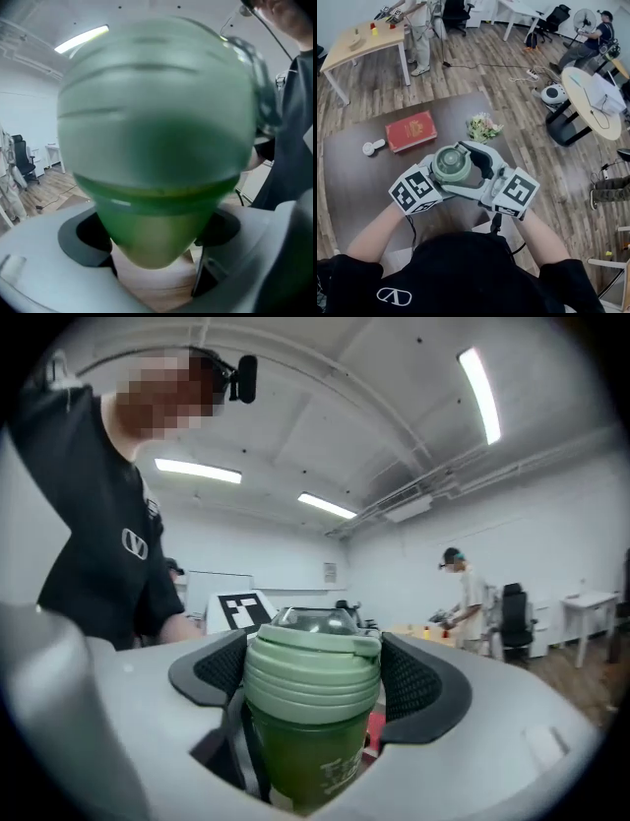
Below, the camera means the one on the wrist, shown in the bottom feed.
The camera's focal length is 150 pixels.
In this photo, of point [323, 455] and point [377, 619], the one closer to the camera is point [323, 455].
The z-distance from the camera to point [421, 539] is 2.81 meters.
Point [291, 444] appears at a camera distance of 1.95 meters.
